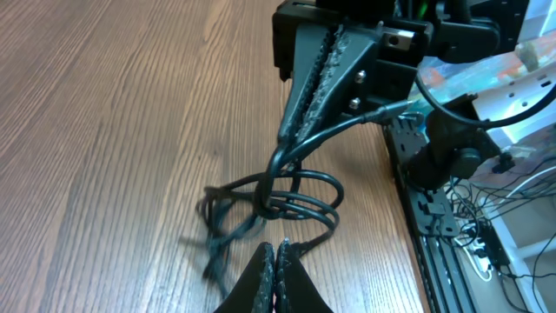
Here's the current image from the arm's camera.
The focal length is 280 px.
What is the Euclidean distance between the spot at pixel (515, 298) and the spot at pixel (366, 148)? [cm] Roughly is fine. Around 143 cm.
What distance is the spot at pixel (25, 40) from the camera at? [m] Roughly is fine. Roughly 0.49 m from the viewpoint.
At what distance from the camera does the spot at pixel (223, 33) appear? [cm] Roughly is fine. Approximately 62 cm.
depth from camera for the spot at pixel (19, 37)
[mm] It's roughly 490 mm from the lens.
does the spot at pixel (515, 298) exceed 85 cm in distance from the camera yes
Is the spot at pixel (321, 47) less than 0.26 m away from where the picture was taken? yes
